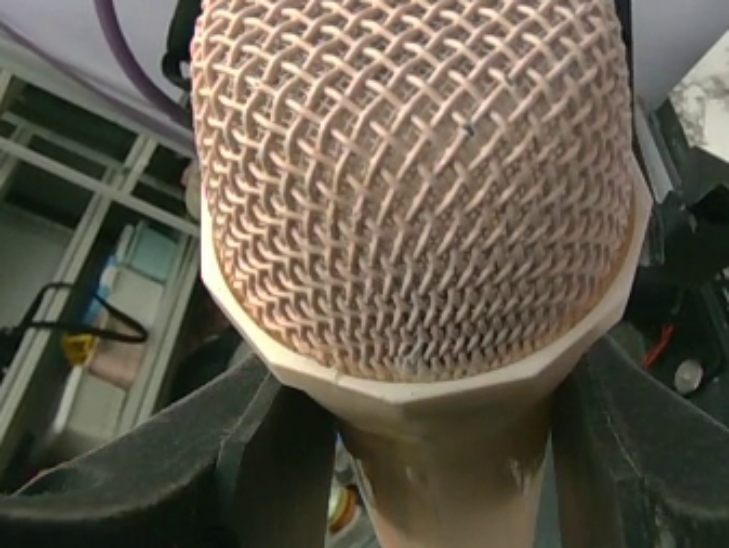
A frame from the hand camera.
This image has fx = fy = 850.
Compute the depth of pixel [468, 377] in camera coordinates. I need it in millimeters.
Roughly 83 millimeters
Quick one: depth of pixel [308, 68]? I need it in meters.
Roughly 0.069 meters
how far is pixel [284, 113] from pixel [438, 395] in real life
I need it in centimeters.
Roughly 3.1 centimeters
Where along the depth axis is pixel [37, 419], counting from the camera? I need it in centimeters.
Roughly 241.0 centimeters
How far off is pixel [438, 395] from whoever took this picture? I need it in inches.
Roughly 3.2 inches
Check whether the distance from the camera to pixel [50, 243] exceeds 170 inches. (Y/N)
N
